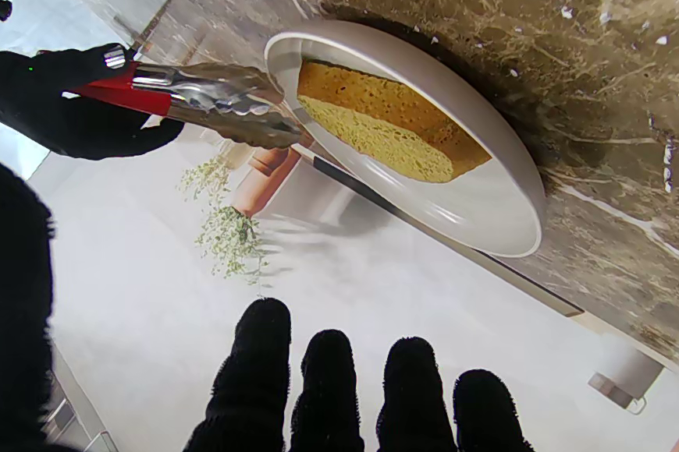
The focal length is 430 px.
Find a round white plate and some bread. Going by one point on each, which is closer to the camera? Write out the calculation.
Round white plate: at (481, 208), depth ~ 33.7 cm
Bread: at (374, 112), depth ~ 28.4 cm
Comparison: 28.4 < 33.7
Closer to the camera: bread
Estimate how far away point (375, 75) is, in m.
0.27
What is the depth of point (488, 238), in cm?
36.0
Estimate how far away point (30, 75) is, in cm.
32.0
